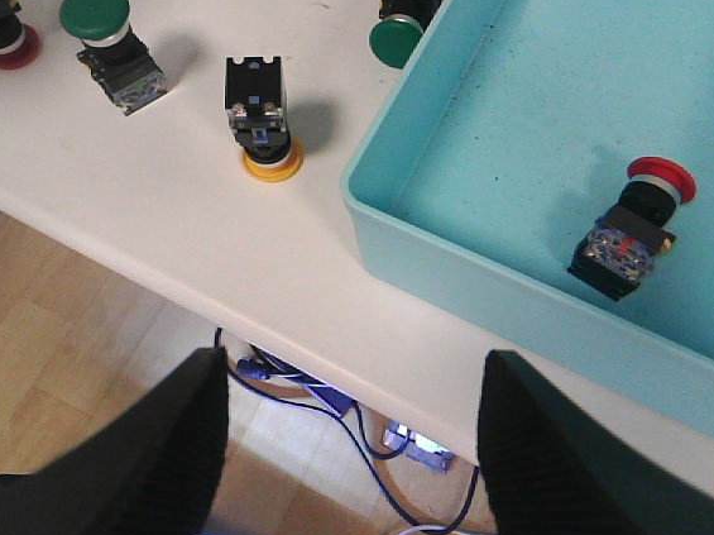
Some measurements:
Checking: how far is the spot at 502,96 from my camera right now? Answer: 0.402m
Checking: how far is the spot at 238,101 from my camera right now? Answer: 0.321m
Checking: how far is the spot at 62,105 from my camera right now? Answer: 0.407m
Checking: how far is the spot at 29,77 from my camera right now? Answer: 0.414m
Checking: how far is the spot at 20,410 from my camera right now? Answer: 1.024m
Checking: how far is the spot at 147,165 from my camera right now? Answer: 0.392m
